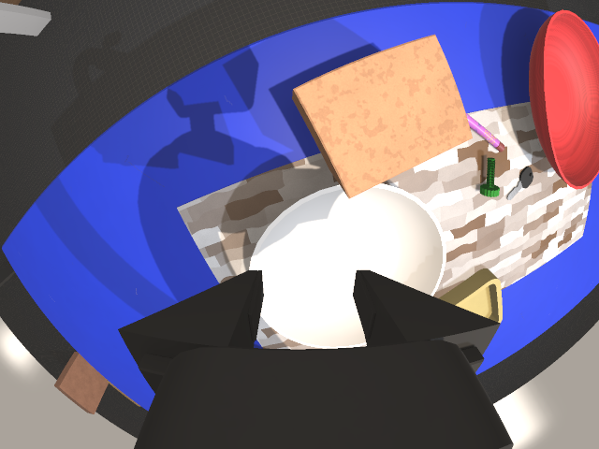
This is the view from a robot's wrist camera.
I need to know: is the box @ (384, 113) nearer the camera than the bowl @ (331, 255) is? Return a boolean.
true
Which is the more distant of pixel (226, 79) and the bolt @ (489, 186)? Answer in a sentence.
Comparing the bolt @ (489, 186) and pixel (226, 79), the more distant object is the bolt @ (489, 186).
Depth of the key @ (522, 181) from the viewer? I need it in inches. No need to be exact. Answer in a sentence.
The estimated depth of the key @ (522, 181) from the camera is 7 inches.
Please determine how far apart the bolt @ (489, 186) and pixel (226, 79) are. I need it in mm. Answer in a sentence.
From the bolt @ (489, 186) to pixel (226, 79) it is 229 millimetres.
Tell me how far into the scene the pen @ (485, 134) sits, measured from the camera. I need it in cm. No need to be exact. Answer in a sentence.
Looking through the camera, the pen @ (485, 134) is about 16 centimetres away.
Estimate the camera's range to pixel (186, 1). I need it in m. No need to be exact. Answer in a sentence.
The estimated depth of pixel (186, 1) from the camera is 0.63 metres.
